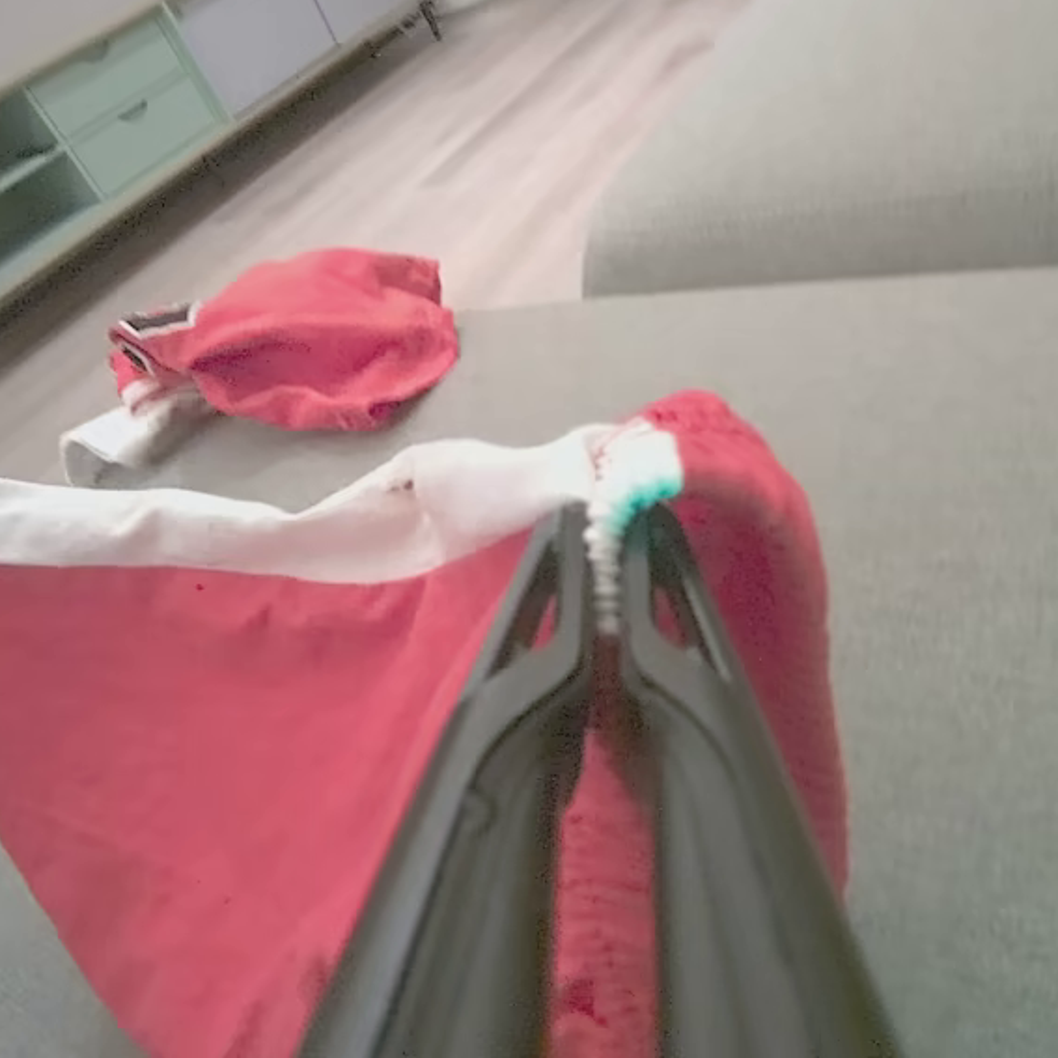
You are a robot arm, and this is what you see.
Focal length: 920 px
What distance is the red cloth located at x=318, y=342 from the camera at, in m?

0.484 metres

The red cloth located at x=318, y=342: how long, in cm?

18.0 centimetres

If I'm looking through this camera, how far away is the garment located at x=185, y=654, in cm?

22.9 centimetres

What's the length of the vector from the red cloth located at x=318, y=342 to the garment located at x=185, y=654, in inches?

11.1 inches

